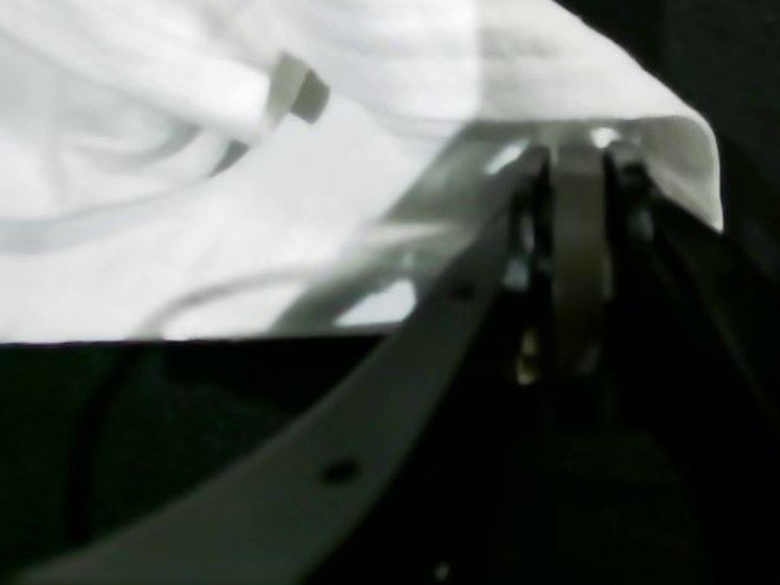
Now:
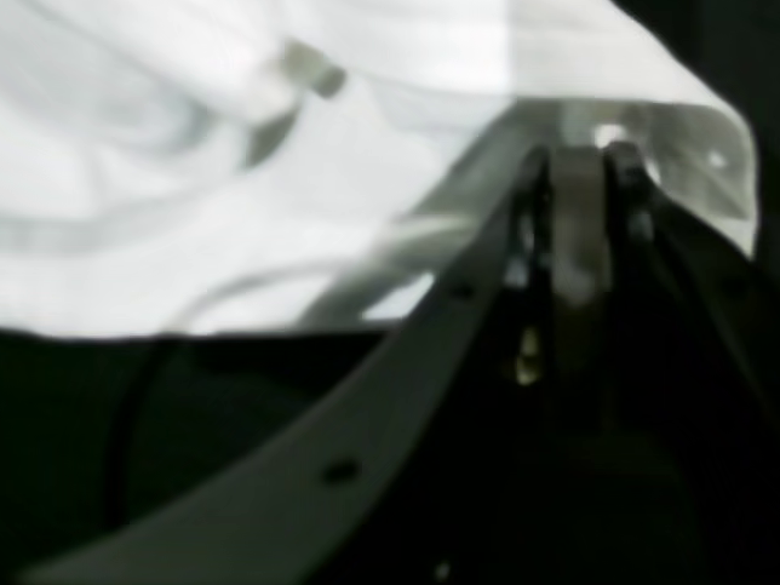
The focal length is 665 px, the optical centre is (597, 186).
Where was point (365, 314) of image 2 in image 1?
[339, 319]
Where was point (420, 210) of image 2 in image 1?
[391, 218]
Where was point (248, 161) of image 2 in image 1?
[218, 167]
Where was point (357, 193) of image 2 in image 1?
[324, 198]
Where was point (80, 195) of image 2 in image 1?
[44, 197]
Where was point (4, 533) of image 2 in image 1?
out of view
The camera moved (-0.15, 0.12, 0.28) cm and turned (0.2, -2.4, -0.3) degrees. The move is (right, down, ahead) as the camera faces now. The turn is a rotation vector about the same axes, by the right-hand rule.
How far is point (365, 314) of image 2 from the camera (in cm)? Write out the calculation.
Match in image 1: (339, 319)
Lens distortion: small
With the camera's turn undone = (339, 319) rotated by (-0.2, 2.4, 0.3) degrees = (370, 318)
Disparity in x = 370 − 365 = 5 px, too small to triangulate
Depth by eye ≈ 12.7 cm
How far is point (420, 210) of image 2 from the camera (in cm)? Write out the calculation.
Match in image 1: (391, 218)
Lens distortion: small
With the camera's turn undone = (391, 218) rotated by (-0.2, 2.4, 0.3) degrees = (421, 219)
Disparity in y = 219 − 210 = 9 px, too small to triangulate
Depth by eye ≈ 12.6 cm
